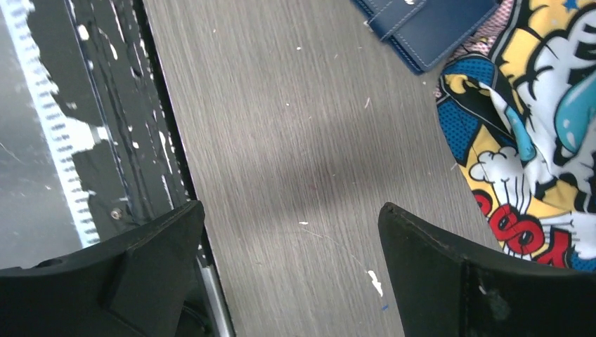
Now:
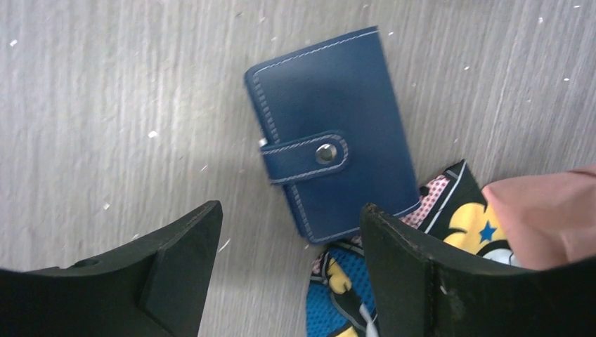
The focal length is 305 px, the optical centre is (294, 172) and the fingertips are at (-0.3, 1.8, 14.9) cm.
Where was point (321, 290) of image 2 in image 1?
[448, 105]
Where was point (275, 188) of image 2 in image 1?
[385, 44]
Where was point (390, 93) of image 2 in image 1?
out of view
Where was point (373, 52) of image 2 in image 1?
out of view
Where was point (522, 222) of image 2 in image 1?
out of view
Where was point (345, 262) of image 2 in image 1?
[456, 68]
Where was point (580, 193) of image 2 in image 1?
out of view
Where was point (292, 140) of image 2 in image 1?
[385, 3]
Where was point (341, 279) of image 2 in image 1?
[458, 78]
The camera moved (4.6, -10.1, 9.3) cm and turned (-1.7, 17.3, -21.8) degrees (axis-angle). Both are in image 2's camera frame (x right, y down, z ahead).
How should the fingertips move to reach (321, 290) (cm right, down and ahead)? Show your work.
Same point in image 1: (448, 105)
Lens distortion: small
With the camera's turn undone = (448, 105) rotated by (1.7, -17.3, 21.8) degrees = (361, 143)
Parallax in y = 143 − 290 = -147 px
Pixels from centre = 143 − 172 = -29 px
Depth = (focal length × move down − pixels from centre × move ahead) / parallax = (305 × (-10.1) − (-29) × 9.3) / (-147) = (-3080.5 − (-269.7)) / (-147) = -2810.8 / (-147) = 19.1 cm
Right of the camera = (x − centre x) × depth / focal length = (321 − 294) × 19.1 / 305 = 1.7 cm
Down from the camera = (y − centre y) × depth / focal length = (290 − 172) × 19.1 / 305 = 7.4 cm
Offset = (right, down, depth) − fingertips = (1.7, 7.4, 19.1) − (-0.3, 1.8, 14.9) = (2.0, 5.6, 4.2) cm
Between the fingers? no
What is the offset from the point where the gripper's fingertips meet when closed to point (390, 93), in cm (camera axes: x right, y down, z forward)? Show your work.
Same point in image 1: out of view, so can't triangulate
Depth by eye ≈ 16.2 cm
Right of the camera = (x − centre x) × depth / focal length = (390 − 294) × 16.2 / 305 = 5.1 cm
Down from the camera = (y − centre y) × depth / focal length = (93 − 172) × 16.2 / 305 = -4.2 cm
Offset = (right, down, depth) − fingertips = (5.1, -4.2, 16.2) − (-0.3, 1.8, 14.9) = (5.4, -6.0, 1.3) cm
Between the fingers? no
